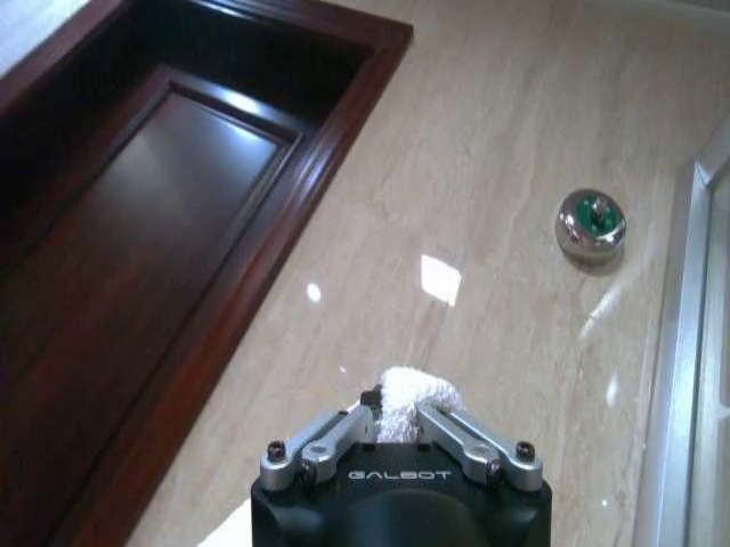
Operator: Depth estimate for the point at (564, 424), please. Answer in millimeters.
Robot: Looks like 435 millimeters.
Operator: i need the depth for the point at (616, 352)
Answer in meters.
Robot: About 0.462 meters from the camera.
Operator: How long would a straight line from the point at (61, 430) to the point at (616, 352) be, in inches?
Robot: I get 33.0 inches.
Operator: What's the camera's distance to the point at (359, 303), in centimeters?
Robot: 53.0 centimeters from the camera.
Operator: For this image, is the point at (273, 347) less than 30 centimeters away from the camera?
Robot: No.
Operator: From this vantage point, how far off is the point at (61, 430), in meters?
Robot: Estimated at 0.604 meters.
